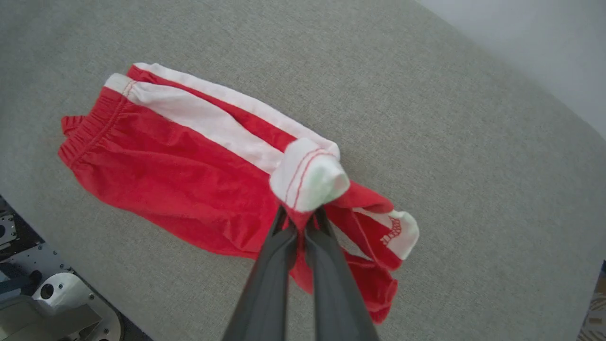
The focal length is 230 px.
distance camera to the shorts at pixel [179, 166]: 199 mm
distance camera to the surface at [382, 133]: 243 mm
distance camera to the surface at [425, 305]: 213 mm
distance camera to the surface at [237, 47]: 249 mm
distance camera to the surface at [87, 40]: 242 mm
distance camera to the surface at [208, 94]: 213 mm
